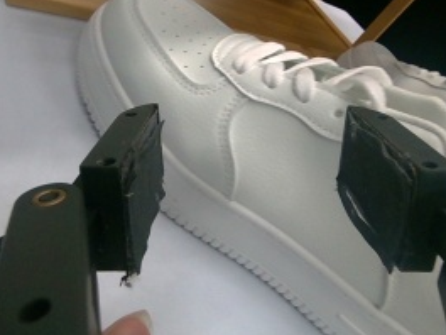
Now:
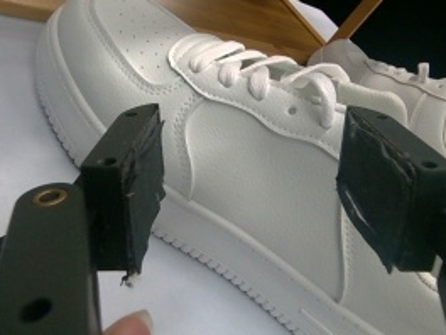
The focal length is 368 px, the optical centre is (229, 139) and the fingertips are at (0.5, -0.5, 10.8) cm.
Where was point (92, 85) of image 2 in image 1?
[135, 83]
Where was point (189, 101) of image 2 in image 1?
[234, 102]
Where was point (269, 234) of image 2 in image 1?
[310, 237]
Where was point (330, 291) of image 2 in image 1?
[371, 297]
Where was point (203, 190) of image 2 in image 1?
[246, 190]
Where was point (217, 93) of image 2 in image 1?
[261, 94]
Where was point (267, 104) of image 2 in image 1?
[313, 106]
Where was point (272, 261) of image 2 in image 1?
[313, 264]
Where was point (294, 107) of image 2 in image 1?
[340, 110]
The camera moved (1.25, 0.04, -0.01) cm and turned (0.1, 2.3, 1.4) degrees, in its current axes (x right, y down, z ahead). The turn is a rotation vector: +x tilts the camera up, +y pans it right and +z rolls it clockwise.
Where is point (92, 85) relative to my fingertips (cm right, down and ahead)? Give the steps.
Match in image 1: (135, 83)
Lens distortion: small
Without the rotation = (135, 83) rotated by (-0.1, -2.3, -1.4) degrees = (118, 86)
Parallax in x = 118 − 92 = 26 px
Pixels from centre = 118 − 229 = -111 px
Depth = (focal length × move right − pixels from centre × move ahead) / parallax = (368 × 1.25 − (-111) × (-0.01)) / 26 = (460 − 1.11) / 26 = 458.89 / 26 = 17.6 cm
Right of the camera = (x − centre x) × depth / focal length = (92 − 229) × 17.6 / 368 = -6.6 cm
Down from the camera = (y − centre y) × depth / focal length = (85 − 139) × 17.6 / 368 = -2.6 cm
From the fingertips = (right, down, depth) − fingertips = (-6.6, -2.6, 17.6) − (0.5, -0.5, 10.8) = (-7.1, -2.1, 6.8) cm
Between the fingers? no
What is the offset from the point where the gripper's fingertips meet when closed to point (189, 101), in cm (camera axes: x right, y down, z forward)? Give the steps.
Match in image 1: (234, 102)
Lens distortion: small
Without the rotation = (234, 102) rotated by (-0.1, -2.3, -1.4) degrees = (218, 103)
Parallax in x = 218 − 189 = 29 px
Pixels from centre = 218 − 229 = -11 px
Depth = (focal length × move right − pixels from centre × move ahead) / parallax = (368 × 1.25 − (-11) × (-0.01)) / 29 = (460 − 0.11) / 29 = 459.89 / 29 = 15.9 cm
Right of the camera = (x − centre x) × depth / focal length = (189 − 229) × 15.9 / 368 = -1.7 cm
Down from the camera = (y − centre y) × depth / focal length = (101 − 139) × 15.9 / 368 = -1.6 cm
From the fingertips = (right, down, depth) − fingertips = (-1.7, -1.6, 15.9) − (0.5, -0.5, 10.8) = (-2.2, -1.1, 5.1) cm
Between the fingers? no
